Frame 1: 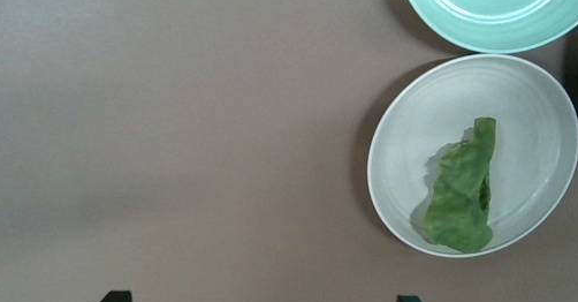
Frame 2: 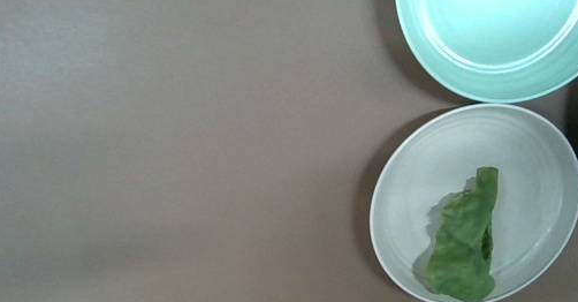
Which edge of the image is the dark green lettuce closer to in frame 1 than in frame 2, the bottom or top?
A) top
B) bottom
A)
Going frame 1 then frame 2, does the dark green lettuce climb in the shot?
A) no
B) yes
A)
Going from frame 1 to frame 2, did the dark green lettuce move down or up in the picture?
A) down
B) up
A)
